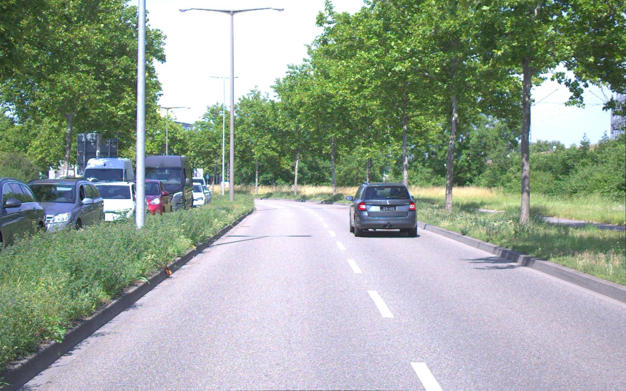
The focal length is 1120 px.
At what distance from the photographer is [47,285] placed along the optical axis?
1180 cm

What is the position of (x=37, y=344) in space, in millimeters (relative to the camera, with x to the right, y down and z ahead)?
(-2155, 1199, 8799)

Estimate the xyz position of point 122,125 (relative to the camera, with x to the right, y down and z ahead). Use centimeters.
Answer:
(-1313, -457, 7778)

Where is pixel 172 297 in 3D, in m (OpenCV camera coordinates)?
(-1.87, 1.41, 15.06)

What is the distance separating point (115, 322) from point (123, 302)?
3.12ft

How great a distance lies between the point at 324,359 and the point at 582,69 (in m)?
19.3

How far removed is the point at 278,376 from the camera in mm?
8941

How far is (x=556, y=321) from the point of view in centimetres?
1241

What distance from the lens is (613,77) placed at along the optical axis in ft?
90.9

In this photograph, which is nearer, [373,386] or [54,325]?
[373,386]

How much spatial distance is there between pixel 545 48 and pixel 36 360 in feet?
68.1

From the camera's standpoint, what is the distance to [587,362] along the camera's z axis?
31.4 feet

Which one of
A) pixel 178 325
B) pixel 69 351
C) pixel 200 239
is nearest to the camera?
pixel 69 351

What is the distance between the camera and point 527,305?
551 inches

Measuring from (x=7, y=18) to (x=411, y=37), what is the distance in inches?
828

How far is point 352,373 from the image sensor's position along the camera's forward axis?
9.03 m

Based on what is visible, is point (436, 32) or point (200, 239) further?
point (436, 32)

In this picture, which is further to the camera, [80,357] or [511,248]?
[511,248]

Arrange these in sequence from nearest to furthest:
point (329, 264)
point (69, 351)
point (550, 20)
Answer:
point (69, 351) → point (329, 264) → point (550, 20)

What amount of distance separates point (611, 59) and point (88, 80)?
31393 mm

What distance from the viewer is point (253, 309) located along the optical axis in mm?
13514

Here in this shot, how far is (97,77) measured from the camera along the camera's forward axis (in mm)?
55998

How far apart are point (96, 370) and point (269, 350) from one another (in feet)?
5.80
